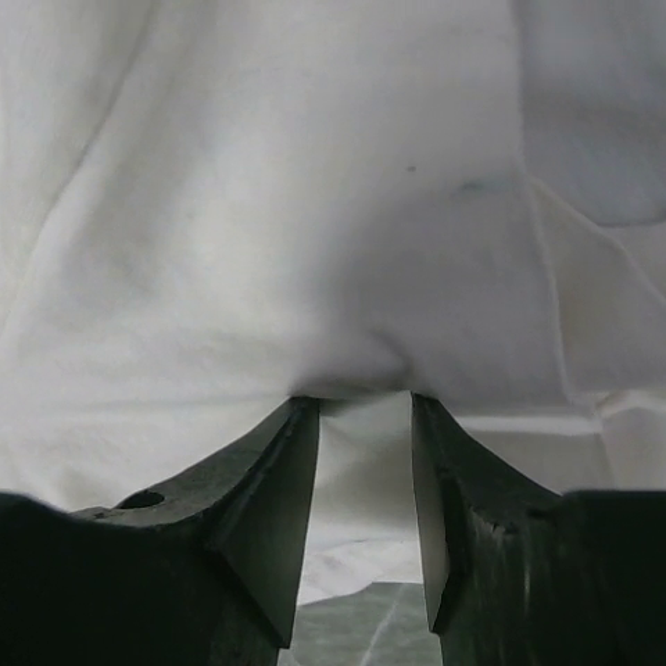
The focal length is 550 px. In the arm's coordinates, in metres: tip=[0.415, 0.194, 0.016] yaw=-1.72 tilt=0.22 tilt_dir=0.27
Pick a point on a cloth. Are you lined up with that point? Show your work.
Cloth: pixel (530, 214)
Going straight down, the gripper lands at: (363, 397)
Error right in the picture ≈ 0.036 m
Error up in the picture ≈ 0.055 m
Picture right, in the arm's axes = (cos(yaw), sin(yaw)) = (cos(-1.72), sin(-1.72)) = (-0.149, -0.989)
Picture up, in the arm's axes = (-sin(yaw), cos(yaw)) = (0.989, -0.149)
Move = error right × picture right + error up × picture up = 0.036 × (-0.149, -0.989) + 0.055 × (0.989, -0.149) = (0.049, -0.044) m
Target = tip + move = (0.415, 0.194) + (0.049, -0.044) = (0.464, 0.150) m
Length of the move = √(0.049² + (-0.044)²) = 0.066 m
Lined up (within 0.02 m)? 0.066 ≥ 0.02, so no
